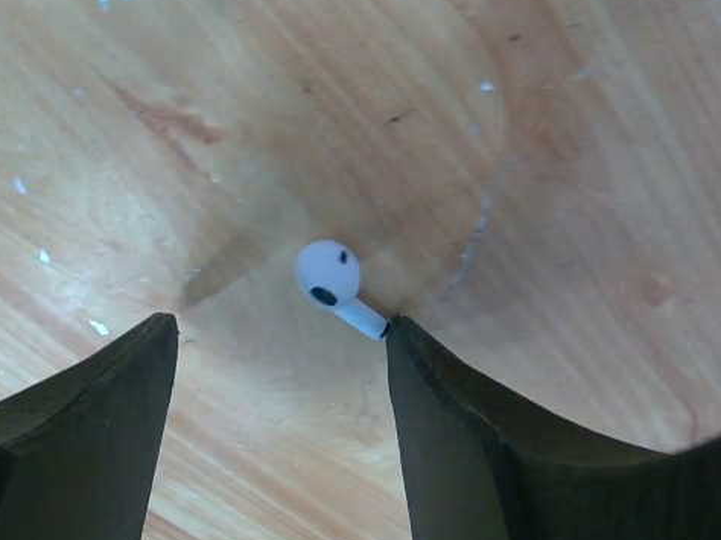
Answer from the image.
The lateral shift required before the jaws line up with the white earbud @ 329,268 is 12 mm to the right.
